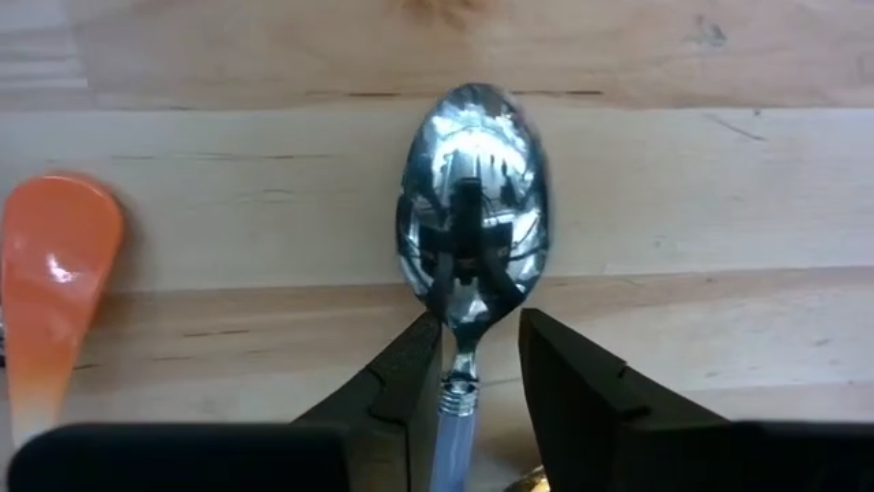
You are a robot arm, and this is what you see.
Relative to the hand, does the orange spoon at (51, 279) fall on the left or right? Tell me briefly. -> Left for the orange spoon at (51, 279).
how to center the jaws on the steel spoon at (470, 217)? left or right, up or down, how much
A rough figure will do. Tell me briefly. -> Adjust 0 cm left and 3 cm up.
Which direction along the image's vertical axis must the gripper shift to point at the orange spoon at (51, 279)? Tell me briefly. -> Up.
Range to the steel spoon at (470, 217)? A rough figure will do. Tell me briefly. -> It's about 9 cm away.
